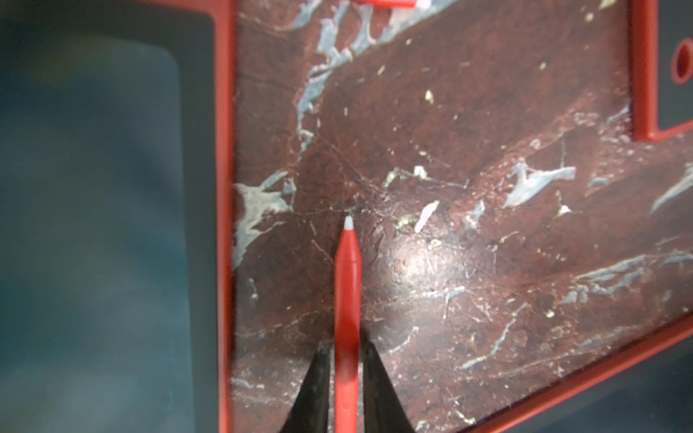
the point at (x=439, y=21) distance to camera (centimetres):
6.8
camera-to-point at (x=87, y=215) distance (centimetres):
7.2
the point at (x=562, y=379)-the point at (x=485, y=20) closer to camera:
point at (x=485, y=20)
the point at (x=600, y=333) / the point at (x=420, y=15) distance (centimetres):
13.9
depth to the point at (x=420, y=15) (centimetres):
6.8
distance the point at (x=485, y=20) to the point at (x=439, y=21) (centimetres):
1.3
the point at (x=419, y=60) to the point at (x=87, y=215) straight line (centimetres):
10.7
